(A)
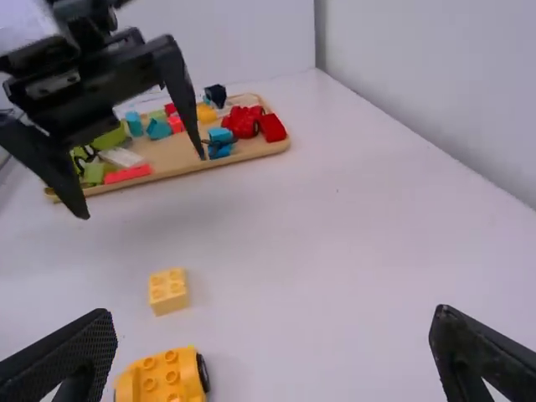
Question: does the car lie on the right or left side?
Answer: left

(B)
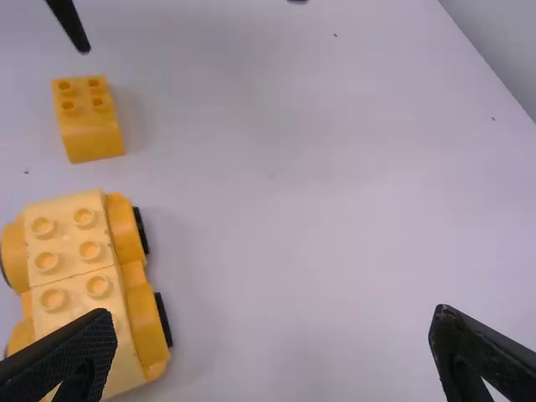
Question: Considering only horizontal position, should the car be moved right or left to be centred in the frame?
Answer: right

